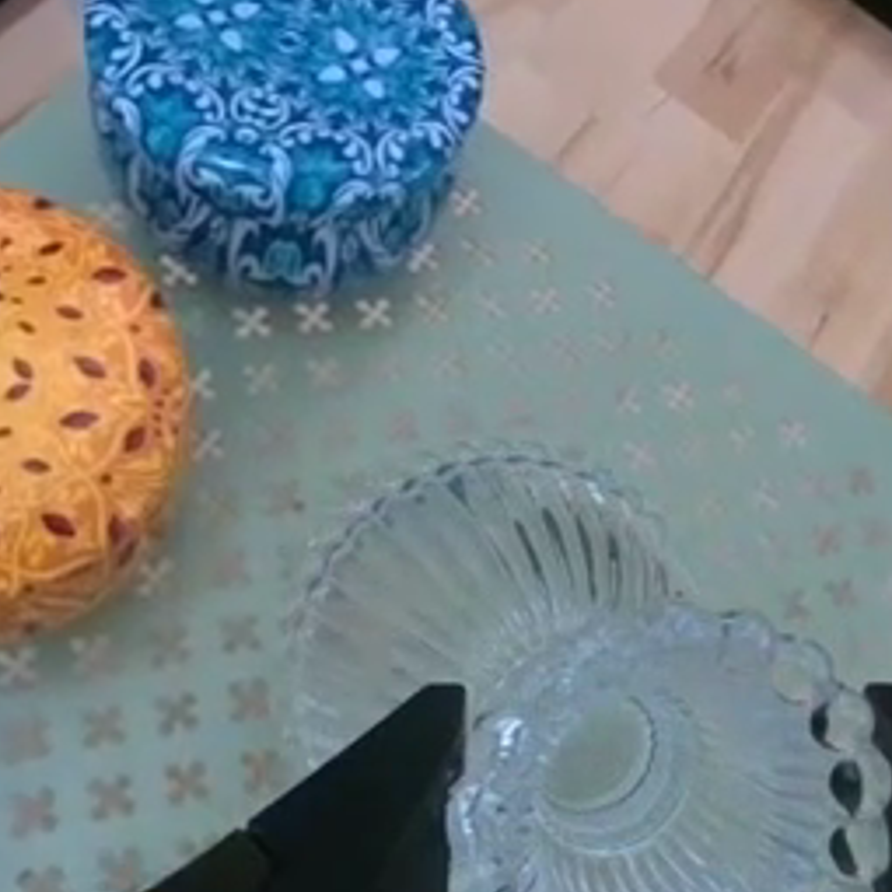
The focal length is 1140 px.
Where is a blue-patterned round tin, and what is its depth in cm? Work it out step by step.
Location: (285, 43)
Edges: (92, 97), (477, 97)
Size in pixels = 477 − 92 = 385 px
True size ≈ 6.1 cm
Depth = focal length × true size / size in pixels = 1140 × 6.1 / 385 = 18.1 cm
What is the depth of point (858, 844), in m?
0.09
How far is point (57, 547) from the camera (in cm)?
15.1
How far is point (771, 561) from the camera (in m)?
0.23
